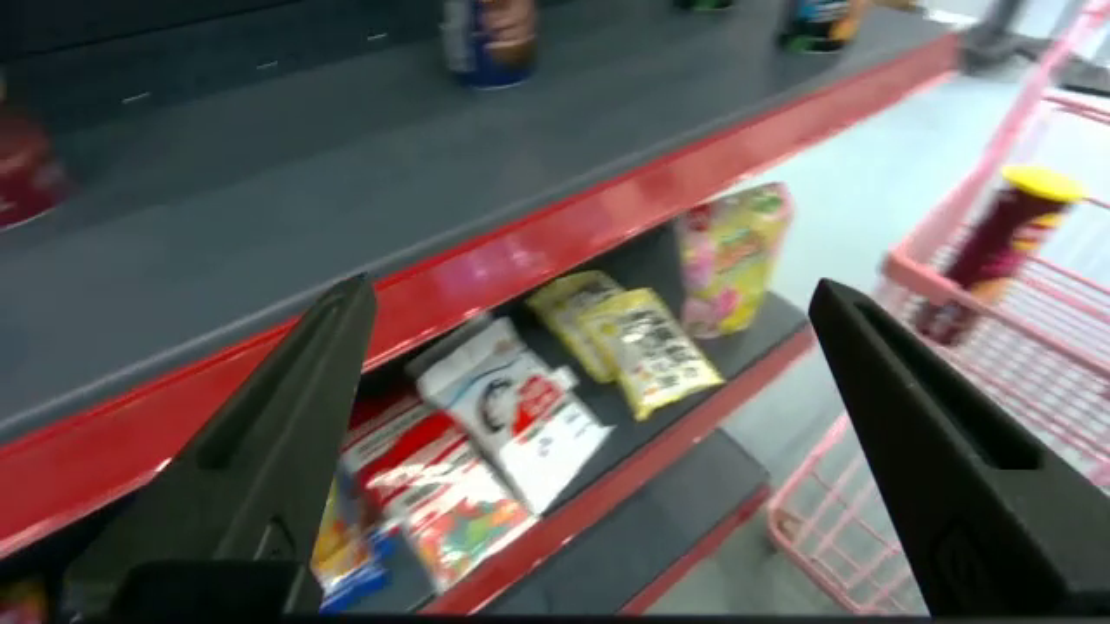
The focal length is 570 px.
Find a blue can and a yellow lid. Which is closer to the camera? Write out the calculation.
Blue can: at (491, 59), depth ≈ 43.2 cm
Yellow lid: at (1034, 179), depth ≈ 56.1 cm
Depths: 43.2 < 56.1
Answer: blue can
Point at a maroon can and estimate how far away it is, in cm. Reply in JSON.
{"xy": [32, 184], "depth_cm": 33.0}
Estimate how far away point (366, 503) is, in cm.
61.8
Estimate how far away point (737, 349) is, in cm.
79.9
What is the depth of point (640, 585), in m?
0.96
